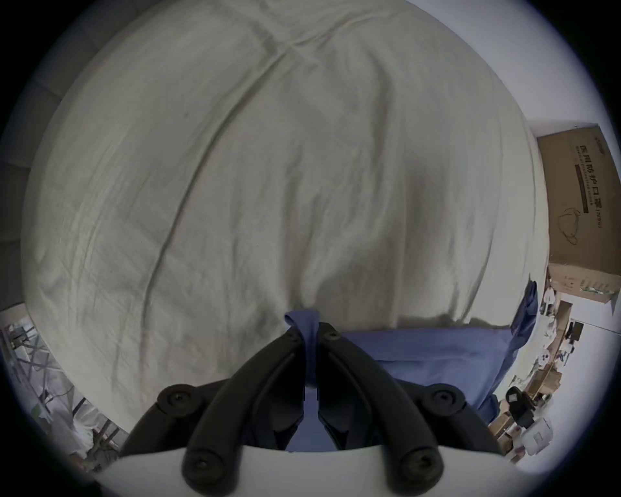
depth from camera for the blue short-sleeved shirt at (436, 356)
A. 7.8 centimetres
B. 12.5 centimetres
B
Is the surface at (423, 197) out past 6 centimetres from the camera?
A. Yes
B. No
A
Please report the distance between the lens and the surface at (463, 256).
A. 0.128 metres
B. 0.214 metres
A
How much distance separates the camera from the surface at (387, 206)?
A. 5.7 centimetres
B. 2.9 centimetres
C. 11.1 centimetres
C
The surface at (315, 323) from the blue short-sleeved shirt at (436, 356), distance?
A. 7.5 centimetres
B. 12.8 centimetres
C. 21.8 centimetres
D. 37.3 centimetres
B
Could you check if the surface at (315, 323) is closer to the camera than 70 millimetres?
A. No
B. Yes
A
